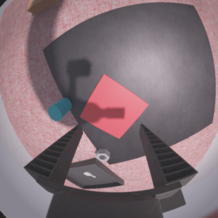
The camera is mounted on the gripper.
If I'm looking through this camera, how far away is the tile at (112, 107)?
17.9 centimetres.
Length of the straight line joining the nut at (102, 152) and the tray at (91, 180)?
23.7 centimetres.
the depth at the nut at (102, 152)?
22.1 centimetres.
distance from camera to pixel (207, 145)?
22.1 centimetres.
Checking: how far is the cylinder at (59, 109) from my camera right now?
14.9 centimetres.
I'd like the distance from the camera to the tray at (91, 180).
33.0 centimetres.
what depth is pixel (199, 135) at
20.2 centimetres.
